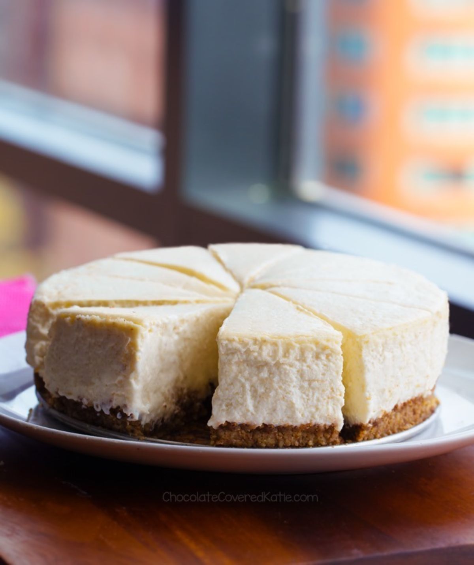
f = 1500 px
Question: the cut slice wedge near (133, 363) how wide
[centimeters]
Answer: 6.4 centimeters

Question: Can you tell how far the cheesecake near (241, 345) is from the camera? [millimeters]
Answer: 740 millimeters

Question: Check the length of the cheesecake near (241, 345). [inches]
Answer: 8.5 inches

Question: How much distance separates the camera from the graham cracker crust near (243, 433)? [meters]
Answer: 0.744 meters

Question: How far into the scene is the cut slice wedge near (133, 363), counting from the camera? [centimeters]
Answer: 74.9 centimeters

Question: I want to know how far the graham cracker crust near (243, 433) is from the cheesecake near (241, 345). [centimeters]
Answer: 4.4 centimeters

